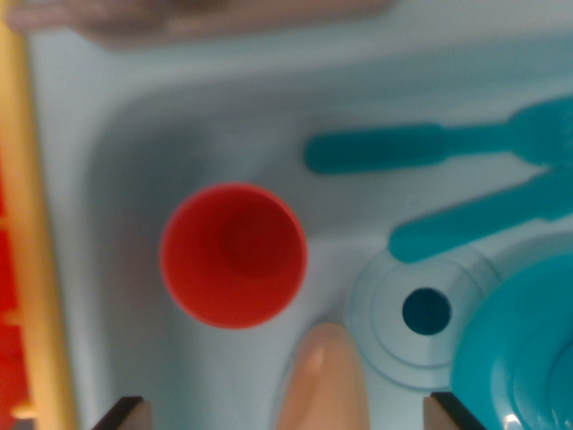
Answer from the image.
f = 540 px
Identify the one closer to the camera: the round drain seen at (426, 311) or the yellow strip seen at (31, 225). The yellow strip.
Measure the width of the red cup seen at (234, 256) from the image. 41 mm.
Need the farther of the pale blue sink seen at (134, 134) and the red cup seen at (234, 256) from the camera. The red cup.
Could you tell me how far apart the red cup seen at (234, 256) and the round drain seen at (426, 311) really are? 75 mm.
